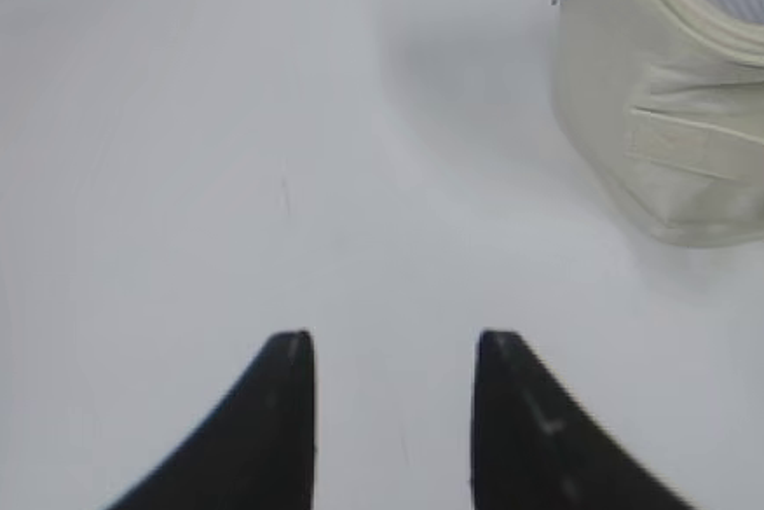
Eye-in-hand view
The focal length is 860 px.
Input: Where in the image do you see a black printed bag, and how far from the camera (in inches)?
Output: There isn't a black printed bag in this view.
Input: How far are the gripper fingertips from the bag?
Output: 12.2 in.
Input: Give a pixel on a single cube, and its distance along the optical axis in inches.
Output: I'd need a view that shows the single cube, and this one doesn't.
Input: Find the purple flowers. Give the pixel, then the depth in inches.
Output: I can't find the purple flowers in this picture.
